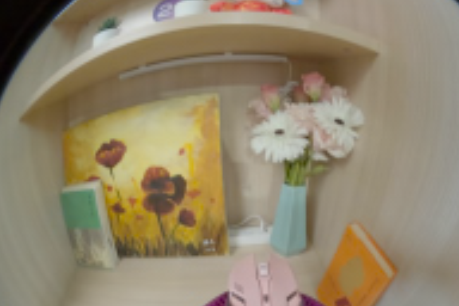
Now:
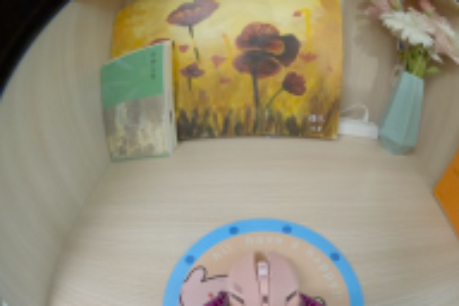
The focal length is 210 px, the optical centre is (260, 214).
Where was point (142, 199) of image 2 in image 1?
[98, 304]
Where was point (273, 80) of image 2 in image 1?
[171, 216]
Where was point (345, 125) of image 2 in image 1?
[240, 237]
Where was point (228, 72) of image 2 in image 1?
[140, 211]
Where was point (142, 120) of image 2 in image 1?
[92, 244]
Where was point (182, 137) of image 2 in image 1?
[121, 255]
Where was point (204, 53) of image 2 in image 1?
[123, 194]
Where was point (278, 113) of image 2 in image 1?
[179, 241]
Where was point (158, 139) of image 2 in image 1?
[105, 259]
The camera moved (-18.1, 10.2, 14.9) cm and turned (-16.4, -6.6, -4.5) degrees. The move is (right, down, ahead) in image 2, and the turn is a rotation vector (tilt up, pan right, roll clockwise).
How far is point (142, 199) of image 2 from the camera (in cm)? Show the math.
In image 1: (98, 304)
Lens distortion: too large to triangulate
Estimated depth ~ 30.1 cm
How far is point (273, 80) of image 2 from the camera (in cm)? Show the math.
In image 1: (171, 216)
Lens distortion: too large to triangulate
Estimated depth ~ 33.2 cm
